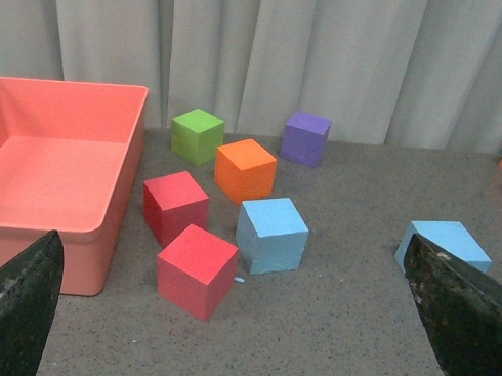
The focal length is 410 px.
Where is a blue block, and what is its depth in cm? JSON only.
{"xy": [272, 230], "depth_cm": 43.6}
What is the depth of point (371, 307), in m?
0.431
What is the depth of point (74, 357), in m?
0.368
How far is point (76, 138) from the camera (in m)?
0.682
